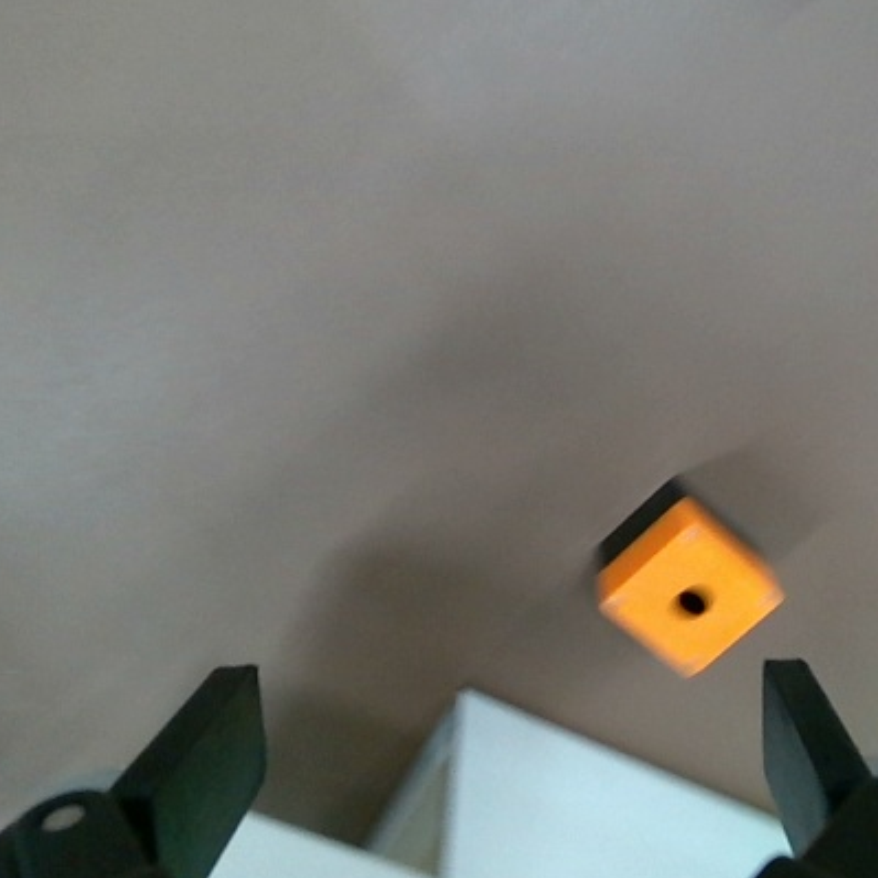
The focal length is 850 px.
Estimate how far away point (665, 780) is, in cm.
61.4
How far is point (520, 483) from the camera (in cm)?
53.7
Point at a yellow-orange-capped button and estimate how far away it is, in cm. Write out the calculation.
Location: (683, 584)
Edge pixels: (623, 526), (736, 639)
Apparent span = sqrt((736 - 623)**2 + (639 - 526)**2) = 160 px
Physical span ~ 9.8 cm
Distance = focal length * physical span / apparent span = 850 * 9.8 / 160 = 52.1 cm
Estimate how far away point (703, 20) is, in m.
0.45
